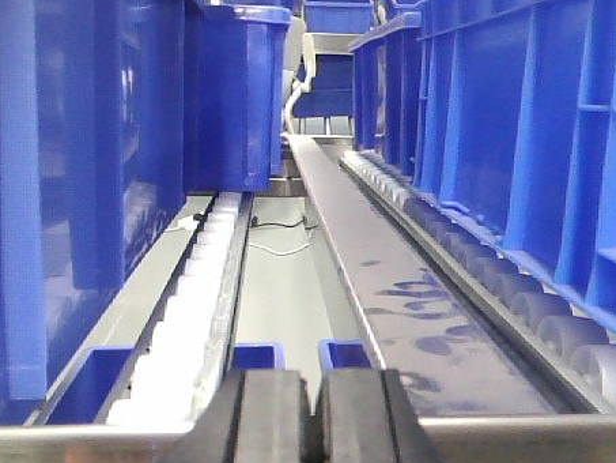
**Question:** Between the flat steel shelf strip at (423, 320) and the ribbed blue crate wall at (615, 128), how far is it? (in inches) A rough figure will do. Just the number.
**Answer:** 4

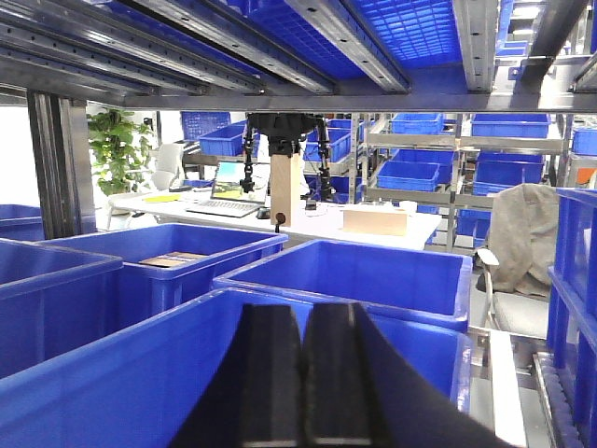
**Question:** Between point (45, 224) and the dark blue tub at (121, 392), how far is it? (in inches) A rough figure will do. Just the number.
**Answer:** 29

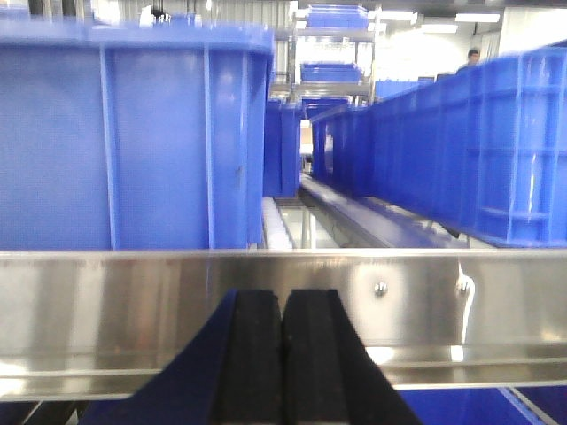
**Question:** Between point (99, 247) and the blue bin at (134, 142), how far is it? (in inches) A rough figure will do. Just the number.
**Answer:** 3

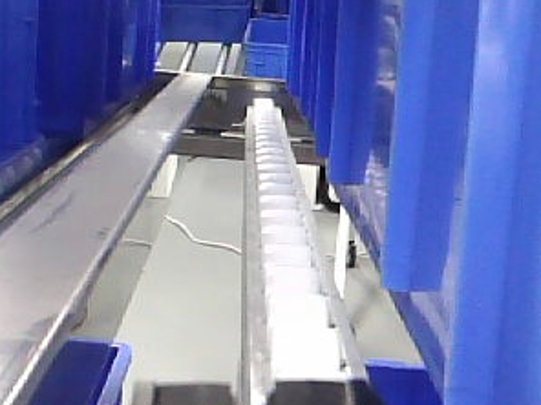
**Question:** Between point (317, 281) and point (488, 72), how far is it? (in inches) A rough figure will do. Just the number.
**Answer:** 7

